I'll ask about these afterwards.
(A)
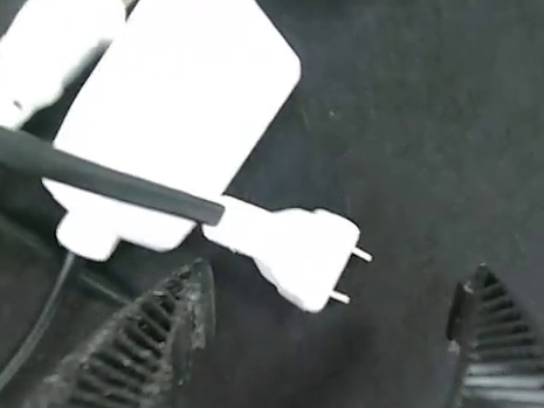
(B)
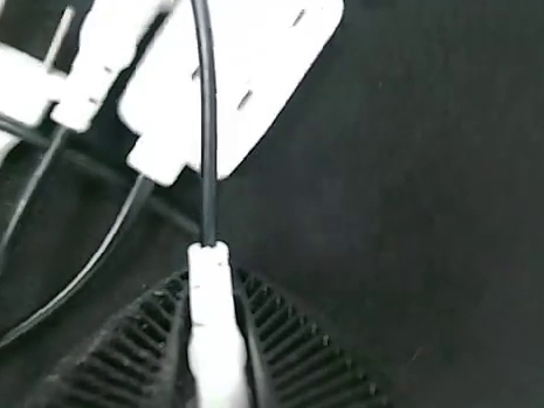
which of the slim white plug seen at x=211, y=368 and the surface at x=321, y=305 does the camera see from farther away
the surface at x=321, y=305
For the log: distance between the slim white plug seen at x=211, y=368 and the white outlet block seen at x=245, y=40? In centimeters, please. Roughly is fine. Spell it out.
seven centimetres
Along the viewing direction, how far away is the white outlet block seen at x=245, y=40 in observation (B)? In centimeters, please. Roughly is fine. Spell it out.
twelve centimetres
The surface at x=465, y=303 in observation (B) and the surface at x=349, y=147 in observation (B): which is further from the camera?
the surface at x=465, y=303 in observation (B)
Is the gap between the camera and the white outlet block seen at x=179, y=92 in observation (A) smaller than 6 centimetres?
no
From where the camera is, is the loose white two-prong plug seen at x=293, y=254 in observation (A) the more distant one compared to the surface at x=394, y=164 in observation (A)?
no
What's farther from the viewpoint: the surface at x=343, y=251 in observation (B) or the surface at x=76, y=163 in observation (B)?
the surface at x=343, y=251 in observation (B)
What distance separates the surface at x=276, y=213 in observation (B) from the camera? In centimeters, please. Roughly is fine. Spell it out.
fifteen centimetres
